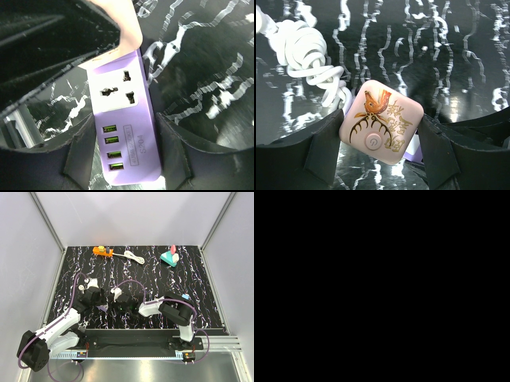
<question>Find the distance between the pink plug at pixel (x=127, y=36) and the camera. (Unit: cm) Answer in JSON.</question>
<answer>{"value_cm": 10.3}</answer>
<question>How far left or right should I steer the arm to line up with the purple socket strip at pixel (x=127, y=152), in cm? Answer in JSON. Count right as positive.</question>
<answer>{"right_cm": 0.1}</answer>
